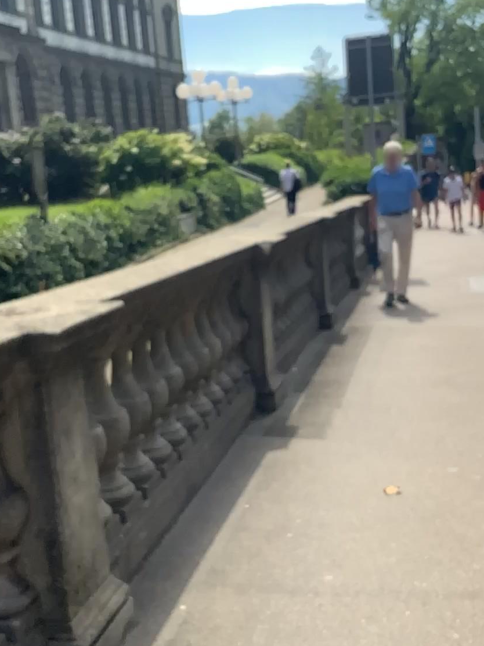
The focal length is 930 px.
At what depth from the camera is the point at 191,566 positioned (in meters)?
3.42

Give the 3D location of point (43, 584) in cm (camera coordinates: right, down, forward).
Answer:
(-56, 74, 267)

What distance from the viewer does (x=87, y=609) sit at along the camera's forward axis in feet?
9.22

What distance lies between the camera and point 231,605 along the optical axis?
3.13 m

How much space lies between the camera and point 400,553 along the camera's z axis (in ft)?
11.6

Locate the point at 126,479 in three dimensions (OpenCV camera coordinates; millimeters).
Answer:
(-430, 581, 3486)

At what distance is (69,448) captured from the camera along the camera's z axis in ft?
8.74

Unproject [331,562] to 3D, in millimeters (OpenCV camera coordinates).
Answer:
(329, 882, 3470)

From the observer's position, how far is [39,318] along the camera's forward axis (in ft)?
8.20

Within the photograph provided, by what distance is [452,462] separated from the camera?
4572 millimetres

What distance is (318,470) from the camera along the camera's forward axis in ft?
14.8

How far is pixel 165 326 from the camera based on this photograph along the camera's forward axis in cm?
411
